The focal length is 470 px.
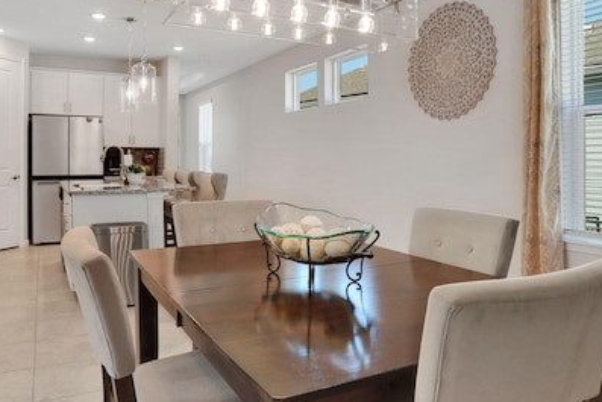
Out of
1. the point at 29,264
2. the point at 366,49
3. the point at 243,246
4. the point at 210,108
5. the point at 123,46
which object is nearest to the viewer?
the point at 243,246

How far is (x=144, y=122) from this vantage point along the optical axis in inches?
272

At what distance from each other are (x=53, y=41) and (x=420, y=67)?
15.2 feet

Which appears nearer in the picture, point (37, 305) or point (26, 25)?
point (37, 305)

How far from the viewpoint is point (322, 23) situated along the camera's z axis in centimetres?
207

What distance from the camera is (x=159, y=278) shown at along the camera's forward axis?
157 centimetres

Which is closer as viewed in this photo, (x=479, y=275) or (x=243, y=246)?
(x=479, y=275)

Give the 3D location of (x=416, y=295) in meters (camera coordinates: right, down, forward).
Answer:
(0.34, 0.28, 1.44)

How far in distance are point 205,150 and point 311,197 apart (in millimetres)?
4169

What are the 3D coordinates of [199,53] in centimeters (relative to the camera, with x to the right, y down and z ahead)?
(-141, -205, 633)

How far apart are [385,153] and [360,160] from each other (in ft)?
1.45

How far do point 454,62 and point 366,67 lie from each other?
132 centimetres

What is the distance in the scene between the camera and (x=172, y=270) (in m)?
1.68

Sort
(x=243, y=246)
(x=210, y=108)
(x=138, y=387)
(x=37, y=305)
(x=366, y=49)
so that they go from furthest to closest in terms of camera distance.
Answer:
(x=210, y=108) → (x=37, y=305) → (x=366, y=49) → (x=243, y=246) → (x=138, y=387)

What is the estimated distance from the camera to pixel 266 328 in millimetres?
1154

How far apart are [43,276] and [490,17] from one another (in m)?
4.52

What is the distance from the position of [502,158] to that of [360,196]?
1.77m

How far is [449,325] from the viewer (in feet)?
2.68

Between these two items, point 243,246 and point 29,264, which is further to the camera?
point 29,264

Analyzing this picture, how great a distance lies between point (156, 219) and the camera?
4.17 m

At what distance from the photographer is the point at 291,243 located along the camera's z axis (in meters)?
1.53

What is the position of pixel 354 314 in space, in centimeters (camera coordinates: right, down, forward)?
(14, 30, 128)

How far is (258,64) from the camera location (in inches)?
270
